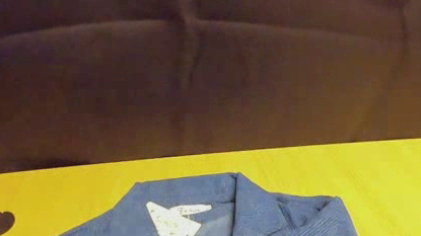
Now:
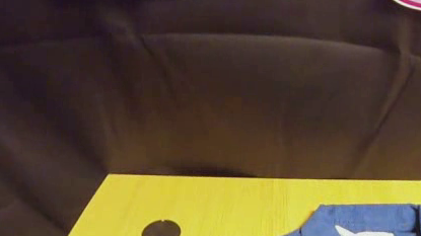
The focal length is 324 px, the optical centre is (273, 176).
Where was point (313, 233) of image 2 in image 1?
[123, 211]
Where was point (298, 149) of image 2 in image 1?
[114, 131]
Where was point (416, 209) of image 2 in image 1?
[235, 177]
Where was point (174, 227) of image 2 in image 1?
[10, 217]
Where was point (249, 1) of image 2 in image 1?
[38, 0]
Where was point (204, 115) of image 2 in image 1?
[25, 111]
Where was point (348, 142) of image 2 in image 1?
[159, 118]
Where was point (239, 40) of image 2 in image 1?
[36, 36]
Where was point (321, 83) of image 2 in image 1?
[114, 63]
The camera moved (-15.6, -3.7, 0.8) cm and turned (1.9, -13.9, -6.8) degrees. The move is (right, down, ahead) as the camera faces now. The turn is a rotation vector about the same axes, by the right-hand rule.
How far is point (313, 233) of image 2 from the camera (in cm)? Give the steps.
Match in image 1: (123, 211)
Lens distortion: too large to triangulate
Depth ≈ 41.2 cm
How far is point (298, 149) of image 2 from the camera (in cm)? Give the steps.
Match in image 1: (114, 131)
Lens distortion: too large to triangulate
Depth ≈ 48.9 cm
